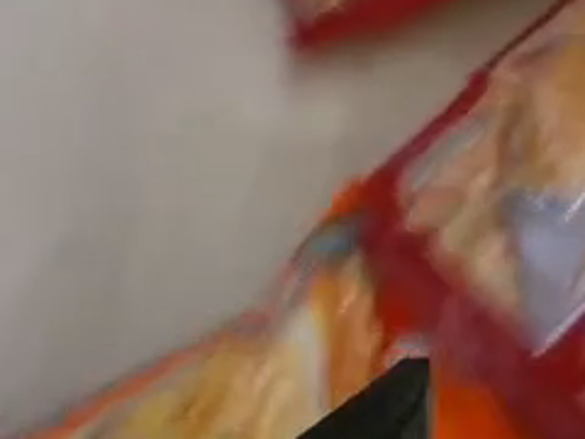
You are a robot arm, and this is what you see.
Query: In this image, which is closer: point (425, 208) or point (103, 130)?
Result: point (425, 208)
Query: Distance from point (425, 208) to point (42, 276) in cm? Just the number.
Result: 9.1
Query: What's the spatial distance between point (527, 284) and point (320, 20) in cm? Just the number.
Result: 9.0
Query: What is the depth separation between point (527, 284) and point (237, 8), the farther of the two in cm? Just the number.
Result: 4.8
